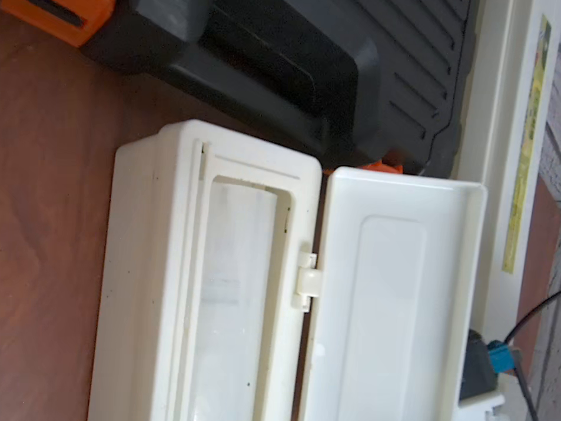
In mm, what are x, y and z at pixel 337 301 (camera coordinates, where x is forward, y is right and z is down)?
(207, 26, 43)

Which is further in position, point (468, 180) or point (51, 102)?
point (468, 180)

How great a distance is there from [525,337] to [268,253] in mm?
668

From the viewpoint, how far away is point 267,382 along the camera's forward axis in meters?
0.192

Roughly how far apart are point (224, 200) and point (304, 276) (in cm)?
5.2

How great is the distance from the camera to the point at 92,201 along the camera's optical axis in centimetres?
20.1

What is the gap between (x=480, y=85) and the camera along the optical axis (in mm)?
375

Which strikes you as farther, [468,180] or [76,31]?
[468,180]

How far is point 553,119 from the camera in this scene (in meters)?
0.652

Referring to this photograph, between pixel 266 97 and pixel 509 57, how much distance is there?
9.81 inches

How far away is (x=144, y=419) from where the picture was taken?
15.7cm

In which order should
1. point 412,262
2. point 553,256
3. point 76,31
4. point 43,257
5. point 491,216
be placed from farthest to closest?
point 553,256, point 491,216, point 412,262, point 43,257, point 76,31

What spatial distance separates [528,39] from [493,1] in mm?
41

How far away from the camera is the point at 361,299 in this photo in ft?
0.699

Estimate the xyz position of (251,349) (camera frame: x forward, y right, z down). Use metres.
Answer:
(0.191, -0.016, 0.063)

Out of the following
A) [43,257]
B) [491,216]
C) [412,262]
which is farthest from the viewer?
[491,216]

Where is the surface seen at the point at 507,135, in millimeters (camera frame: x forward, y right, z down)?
(364, 175, -55)

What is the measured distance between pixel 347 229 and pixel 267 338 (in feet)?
0.209

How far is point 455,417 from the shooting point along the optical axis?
231mm

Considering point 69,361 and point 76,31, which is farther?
point 69,361

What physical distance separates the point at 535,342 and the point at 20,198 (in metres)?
0.876

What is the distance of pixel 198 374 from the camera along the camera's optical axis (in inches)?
6.80

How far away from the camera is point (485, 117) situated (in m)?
0.370
